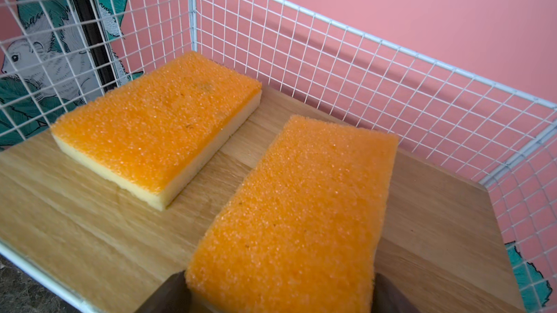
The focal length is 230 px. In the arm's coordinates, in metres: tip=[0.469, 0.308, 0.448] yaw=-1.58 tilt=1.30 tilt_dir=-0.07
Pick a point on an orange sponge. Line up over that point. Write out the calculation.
Orange sponge: at (297, 208)
Spot straight below the gripper: (272, 287)
Gap right in the picture ≈ 0.009 m
Gap up in the picture ≈ 0.027 m
Picture right, in the arm's axes = (cos(yaw), sin(yaw)) = (cos(-1.58), sin(-1.58)) = (-0.009, -1.000)
Picture up, in the arm's axes = (-sin(yaw), cos(yaw)) = (1.000, -0.009)
Move = gap right * picture right + gap up * picture up = 0.009 * (-0.009, -1.000) + 0.027 * (1.000, -0.009) = (0.027, -0.009) m
New position = tip + move = (0.469, 0.308) + (0.027, -0.009) = (0.496, 0.299) m
Distance to move = sqrt(0.027^2 + (-0.009)^2) = 0.028 m
Lined up before moving (within 0.02 m)? 0.028 >= 0.02, so no
